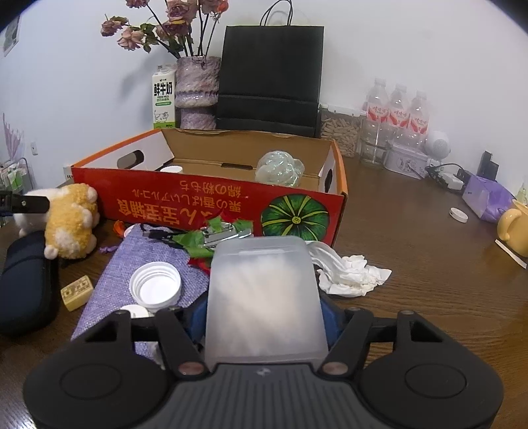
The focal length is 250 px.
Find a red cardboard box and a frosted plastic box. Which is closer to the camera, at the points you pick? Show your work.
Red cardboard box: pixel (218, 161), depth ≈ 43.2 cm
Frosted plastic box: pixel (264, 316), depth ≈ 11.0 cm
Compare the depths: 11.0 < 43.2
Closer to the camera: frosted plastic box
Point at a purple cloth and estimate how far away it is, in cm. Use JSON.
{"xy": [136, 250], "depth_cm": 20.0}
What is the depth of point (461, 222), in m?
0.336
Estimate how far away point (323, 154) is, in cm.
38.5
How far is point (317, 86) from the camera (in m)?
0.475
